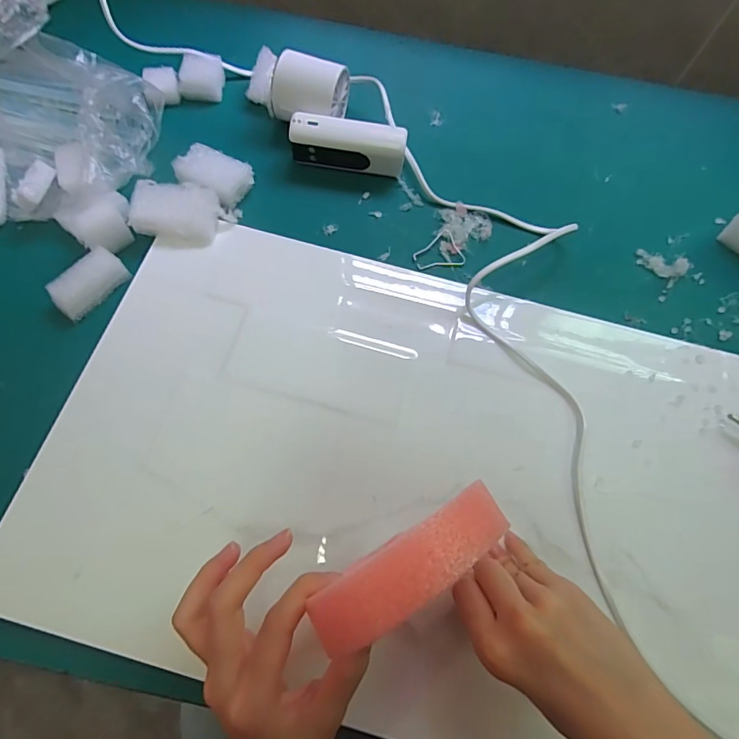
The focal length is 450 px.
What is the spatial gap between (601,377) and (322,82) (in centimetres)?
32.2

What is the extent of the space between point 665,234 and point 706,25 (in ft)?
1.042

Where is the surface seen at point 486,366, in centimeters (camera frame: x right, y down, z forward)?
(8.6, -0.2, 32.7)

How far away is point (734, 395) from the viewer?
328 mm

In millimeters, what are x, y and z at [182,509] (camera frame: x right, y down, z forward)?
(-118, 88, 282)

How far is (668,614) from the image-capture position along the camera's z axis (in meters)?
0.277

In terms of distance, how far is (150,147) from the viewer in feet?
1.268

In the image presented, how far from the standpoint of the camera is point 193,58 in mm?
409

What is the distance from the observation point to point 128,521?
28.0 cm

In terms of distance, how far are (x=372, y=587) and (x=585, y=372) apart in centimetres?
23.9

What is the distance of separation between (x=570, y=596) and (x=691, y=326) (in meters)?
0.255

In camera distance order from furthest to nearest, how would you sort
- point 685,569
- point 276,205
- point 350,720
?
point 276,205 → point 685,569 → point 350,720

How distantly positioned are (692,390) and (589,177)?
0.209 meters

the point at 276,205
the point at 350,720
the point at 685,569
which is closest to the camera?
the point at 350,720

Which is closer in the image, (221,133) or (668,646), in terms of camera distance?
(668,646)

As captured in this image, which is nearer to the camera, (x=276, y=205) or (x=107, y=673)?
(x=107, y=673)

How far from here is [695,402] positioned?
12.80 inches

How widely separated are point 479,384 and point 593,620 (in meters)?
0.157

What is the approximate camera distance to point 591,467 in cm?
30.8

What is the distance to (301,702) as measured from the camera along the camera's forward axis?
20.9 cm

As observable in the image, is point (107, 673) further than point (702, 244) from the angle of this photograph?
No

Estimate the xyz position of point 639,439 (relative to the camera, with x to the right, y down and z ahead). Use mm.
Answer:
(190, 49, 314)

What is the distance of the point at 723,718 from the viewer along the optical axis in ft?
0.846
